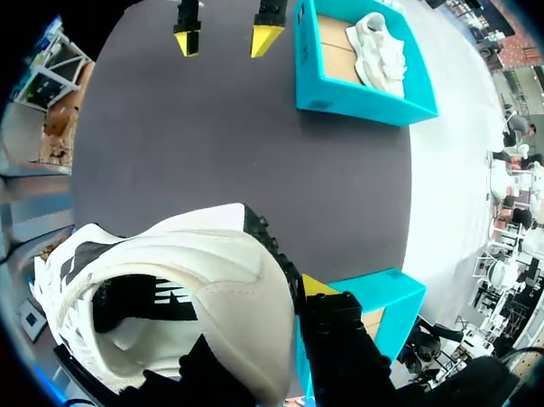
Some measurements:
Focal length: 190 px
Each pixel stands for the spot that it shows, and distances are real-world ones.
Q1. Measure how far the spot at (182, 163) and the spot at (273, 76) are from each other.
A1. They're about 27.2 centimeters apart.

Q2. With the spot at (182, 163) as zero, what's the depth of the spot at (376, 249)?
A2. About 7.7 centimeters further away.

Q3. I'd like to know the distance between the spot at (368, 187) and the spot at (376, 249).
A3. Roughly 16.7 centimeters in a straight line.

